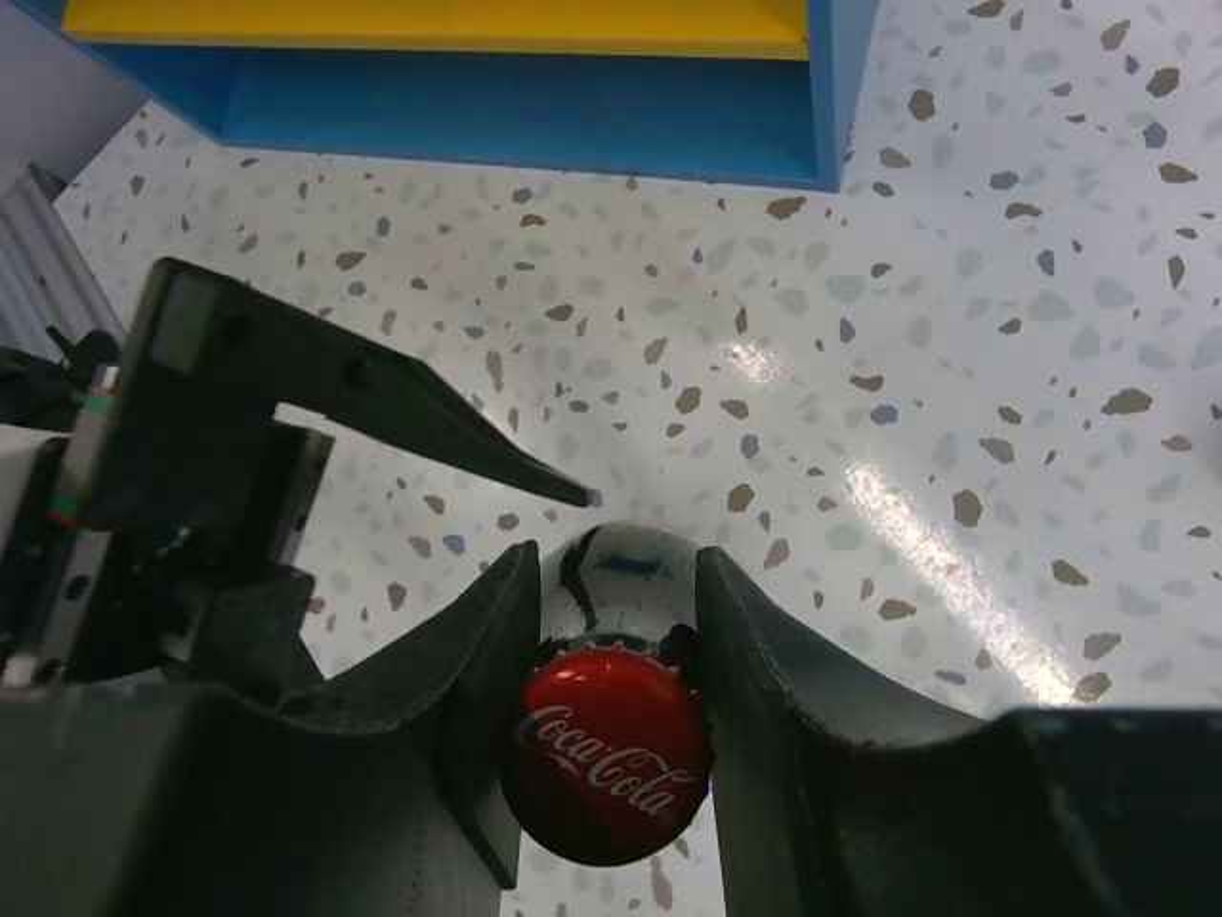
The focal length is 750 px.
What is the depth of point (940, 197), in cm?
45.4
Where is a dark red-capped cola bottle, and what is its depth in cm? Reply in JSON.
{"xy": [604, 753], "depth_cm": 9.8}
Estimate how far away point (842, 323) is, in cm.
46.1
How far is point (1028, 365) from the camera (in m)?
0.428
